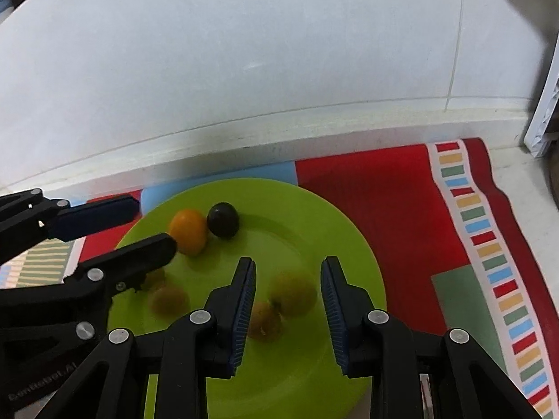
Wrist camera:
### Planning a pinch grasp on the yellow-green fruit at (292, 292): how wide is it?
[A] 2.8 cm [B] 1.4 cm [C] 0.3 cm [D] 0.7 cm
[A] 2.8 cm

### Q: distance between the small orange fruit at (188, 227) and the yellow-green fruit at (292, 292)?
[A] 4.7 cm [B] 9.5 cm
[B] 9.5 cm

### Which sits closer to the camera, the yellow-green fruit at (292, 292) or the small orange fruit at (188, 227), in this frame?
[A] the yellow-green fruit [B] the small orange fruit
[A] the yellow-green fruit

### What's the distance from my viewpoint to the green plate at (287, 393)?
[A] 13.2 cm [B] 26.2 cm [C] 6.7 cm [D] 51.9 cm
[A] 13.2 cm

